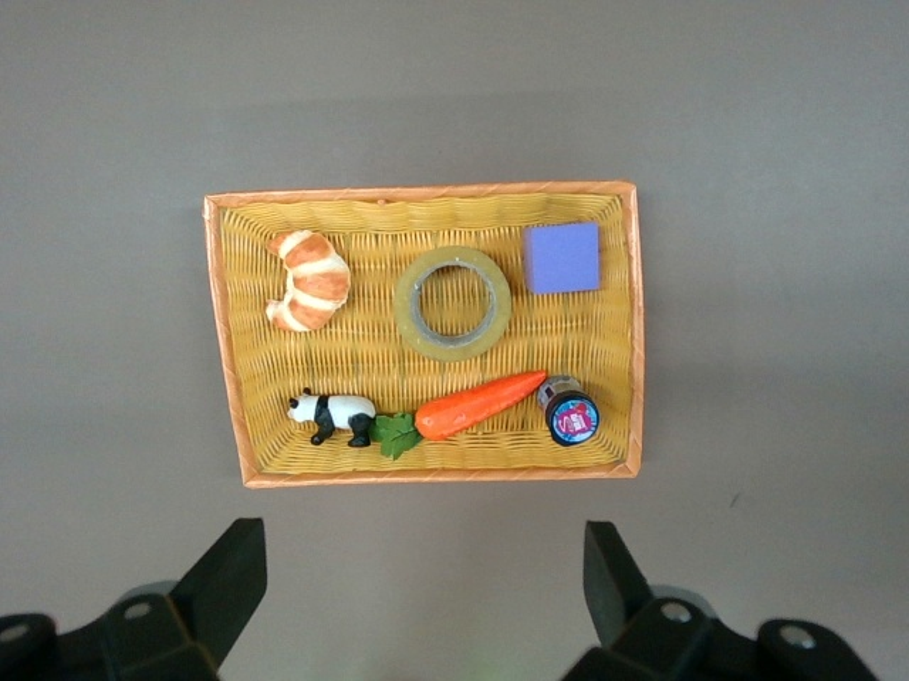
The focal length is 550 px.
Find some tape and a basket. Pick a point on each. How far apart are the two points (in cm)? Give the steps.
Tape: at (446, 348), depth ≈ 53.0 cm
Basket: at (585, 336), depth ≈ 57.4 cm
Gap across the image ≈ 14.4 cm
Depth gap = 57.4 − 53.0 = 4.4 cm
Distance = √(gap across the image² + depth gap²) = √(14.4² + 4.4²) = 15.1 cm
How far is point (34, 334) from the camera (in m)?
0.579
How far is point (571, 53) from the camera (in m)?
0.534
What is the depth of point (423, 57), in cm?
53.4
